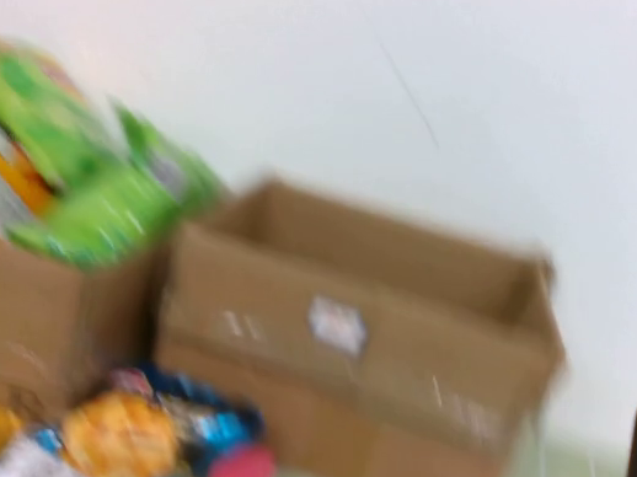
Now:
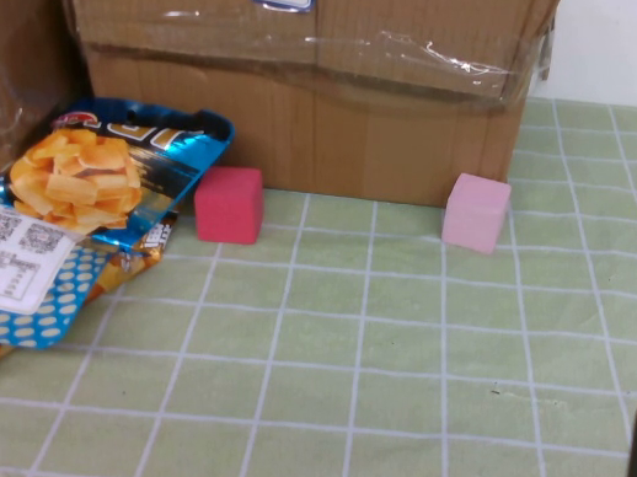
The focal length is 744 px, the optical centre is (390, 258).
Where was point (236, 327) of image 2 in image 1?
out of view
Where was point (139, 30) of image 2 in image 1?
[215, 327]
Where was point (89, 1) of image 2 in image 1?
[183, 299]
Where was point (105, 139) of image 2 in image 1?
[159, 413]
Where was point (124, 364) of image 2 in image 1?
out of view
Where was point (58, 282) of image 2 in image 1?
out of view
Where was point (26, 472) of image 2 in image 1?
out of view
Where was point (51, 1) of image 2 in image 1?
[149, 286]
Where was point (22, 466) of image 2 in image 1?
out of view
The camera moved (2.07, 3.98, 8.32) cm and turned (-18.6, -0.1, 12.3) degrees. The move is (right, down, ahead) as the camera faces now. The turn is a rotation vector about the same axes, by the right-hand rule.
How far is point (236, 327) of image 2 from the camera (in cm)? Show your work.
Same point in image 1: out of view, so can't triangulate
Estimated depth ≈ 43.8 cm
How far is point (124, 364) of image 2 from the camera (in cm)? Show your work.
Same point in image 1: out of view, so can't triangulate
Estimated depth ≈ 41.0 cm
